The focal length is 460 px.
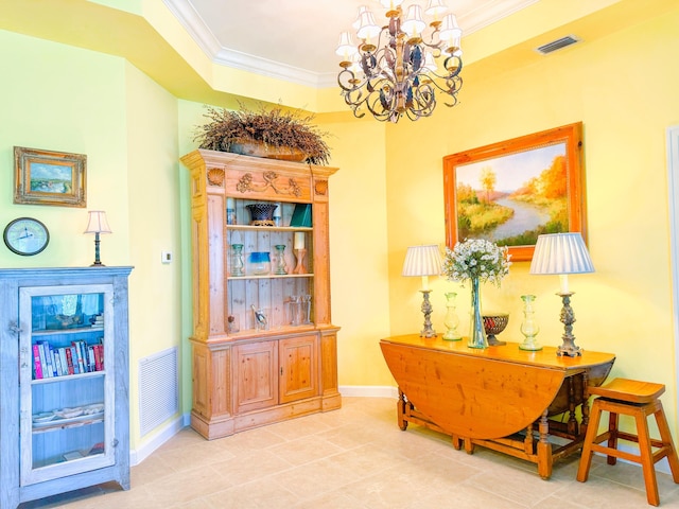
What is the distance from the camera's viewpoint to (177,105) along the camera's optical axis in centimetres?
381

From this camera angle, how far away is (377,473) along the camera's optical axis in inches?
109

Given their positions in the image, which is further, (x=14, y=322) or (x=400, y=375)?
(x=400, y=375)

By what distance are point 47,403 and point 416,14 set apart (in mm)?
2822

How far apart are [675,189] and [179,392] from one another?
3709mm

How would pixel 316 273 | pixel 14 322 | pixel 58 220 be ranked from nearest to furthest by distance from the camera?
pixel 14 322 → pixel 58 220 → pixel 316 273

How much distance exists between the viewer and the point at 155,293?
3.42m

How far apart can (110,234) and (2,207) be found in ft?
1.93

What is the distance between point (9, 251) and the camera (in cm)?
265

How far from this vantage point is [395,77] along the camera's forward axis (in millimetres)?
2381

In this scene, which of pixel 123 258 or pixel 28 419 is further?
pixel 123 258

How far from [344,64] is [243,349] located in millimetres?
2251

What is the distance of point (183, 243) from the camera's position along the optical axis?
12.5 ft

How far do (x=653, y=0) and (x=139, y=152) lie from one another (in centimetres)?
330

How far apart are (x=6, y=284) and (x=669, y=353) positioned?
12.0ft

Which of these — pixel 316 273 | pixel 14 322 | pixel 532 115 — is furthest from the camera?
pixel 316 273

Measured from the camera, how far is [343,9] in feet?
9.99

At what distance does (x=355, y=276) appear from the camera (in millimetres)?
4445

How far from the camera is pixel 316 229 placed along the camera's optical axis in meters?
3.99

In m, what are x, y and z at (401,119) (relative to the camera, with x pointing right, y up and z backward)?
(0.58, 1.27, -4.30)

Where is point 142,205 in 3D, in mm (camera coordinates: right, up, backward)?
(-1401, 351, -3260)

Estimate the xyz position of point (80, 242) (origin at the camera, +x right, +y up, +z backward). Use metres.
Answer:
(-1.63, 0.08, -2.88)

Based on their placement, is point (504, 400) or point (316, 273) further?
point (316, 273)
